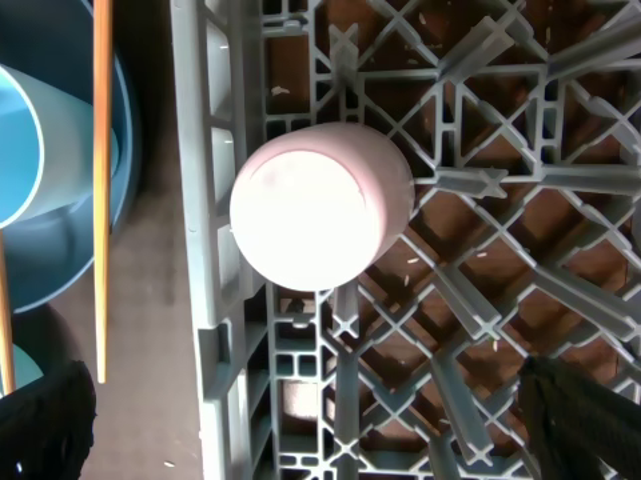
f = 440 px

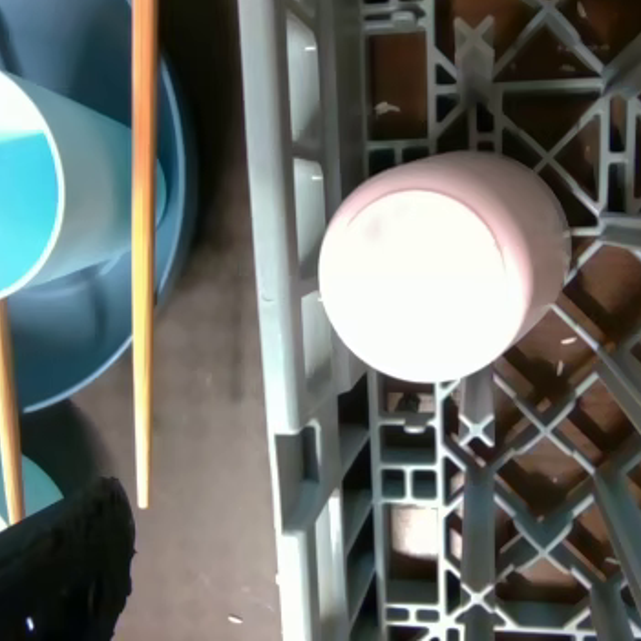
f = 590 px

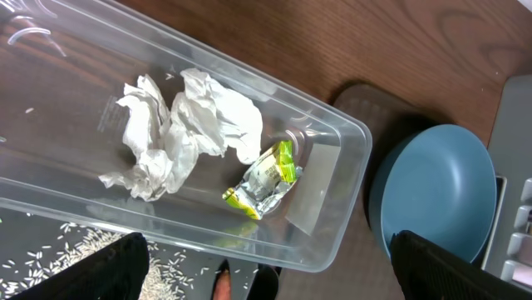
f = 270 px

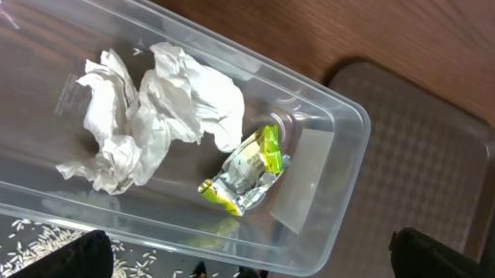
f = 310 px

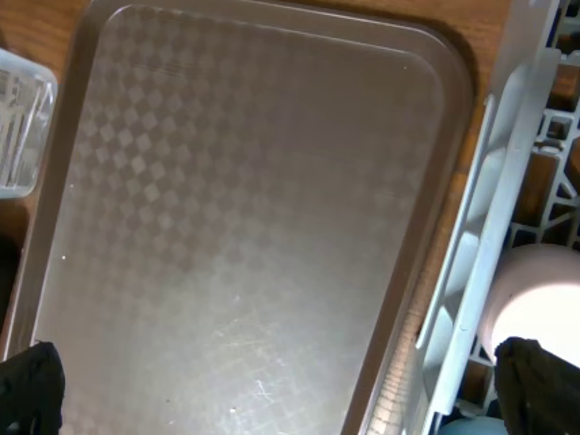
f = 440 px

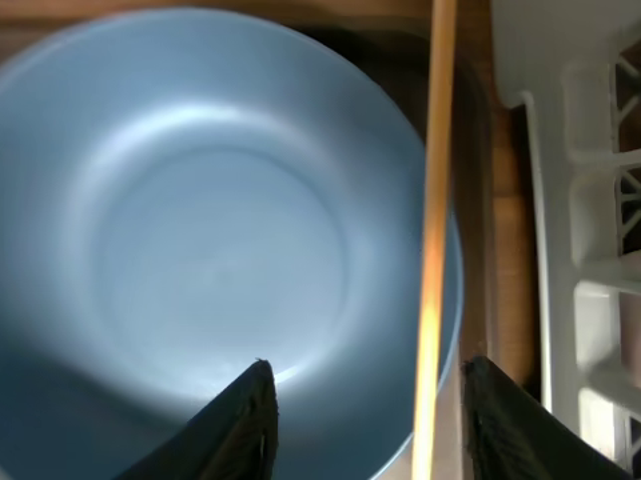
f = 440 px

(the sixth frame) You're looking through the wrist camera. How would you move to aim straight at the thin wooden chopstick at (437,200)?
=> About 2.6 cm right and 2.0 cm up.
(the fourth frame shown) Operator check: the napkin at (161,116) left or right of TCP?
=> The napkin at (161,116)? left.
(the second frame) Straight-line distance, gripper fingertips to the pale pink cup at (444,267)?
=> The fingertips are 6.8 cm from the pale pink cup at (444,267).
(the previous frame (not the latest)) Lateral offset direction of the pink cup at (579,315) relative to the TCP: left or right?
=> Right.
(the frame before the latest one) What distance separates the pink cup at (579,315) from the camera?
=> 16.9 cm.
